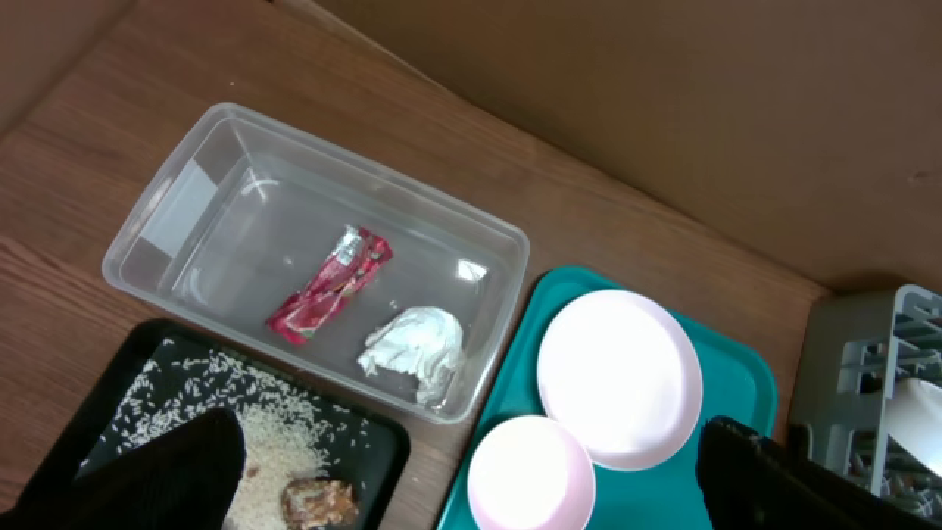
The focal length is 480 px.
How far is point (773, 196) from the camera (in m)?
0.51
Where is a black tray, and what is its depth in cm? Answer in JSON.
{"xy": [371, 446], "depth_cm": 46.2}
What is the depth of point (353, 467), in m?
0.45
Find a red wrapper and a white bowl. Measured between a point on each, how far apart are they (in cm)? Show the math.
Red wrapper: pixel (361, 252), depth ≈ 47.9 cm
White bowl: pixel (620, 380), depth ≈ 52.2 cm
Offset in the image plane ≈ 30.6 cm
Depth offset = 52.2 - 47.9 = 4.3 cm
Straight-line distance = sqrt(offset in the image plane^2 + depth offset^2) = sqrt(30.6^2 + 4.3^2) = 30.9 cm
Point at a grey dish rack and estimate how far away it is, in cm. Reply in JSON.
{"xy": [875, 331], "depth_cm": 50.9}
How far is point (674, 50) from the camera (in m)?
0.41
